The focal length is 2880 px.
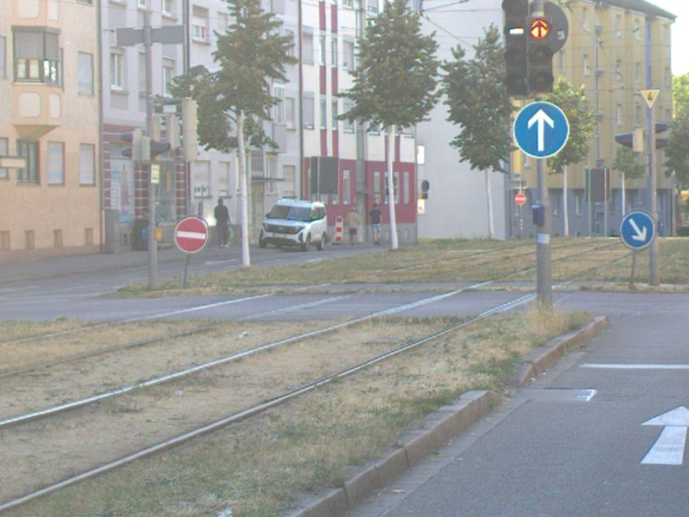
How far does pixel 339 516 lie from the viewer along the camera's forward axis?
12924 mm

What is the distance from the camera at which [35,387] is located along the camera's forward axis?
24041 millimetres

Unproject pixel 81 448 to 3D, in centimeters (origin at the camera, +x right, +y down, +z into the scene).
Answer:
(-161, 115, 1768)

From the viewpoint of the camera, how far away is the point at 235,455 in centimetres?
1618

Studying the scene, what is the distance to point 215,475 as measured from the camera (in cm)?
1461

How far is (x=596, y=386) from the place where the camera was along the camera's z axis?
79.3 feet

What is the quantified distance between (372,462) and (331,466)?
38 cm

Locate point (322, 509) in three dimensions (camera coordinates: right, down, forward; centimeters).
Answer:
(-10, 111, 1290)

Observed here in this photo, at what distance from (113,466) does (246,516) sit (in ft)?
14.8

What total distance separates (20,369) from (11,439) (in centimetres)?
772

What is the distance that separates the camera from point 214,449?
1710 centimetres

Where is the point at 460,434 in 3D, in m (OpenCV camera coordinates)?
(0.72, 1.07, 17.81)

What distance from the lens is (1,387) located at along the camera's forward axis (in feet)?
77.8

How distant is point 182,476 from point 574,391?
904 cm

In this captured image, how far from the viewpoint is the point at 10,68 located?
77.6m

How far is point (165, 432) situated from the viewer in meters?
18.9
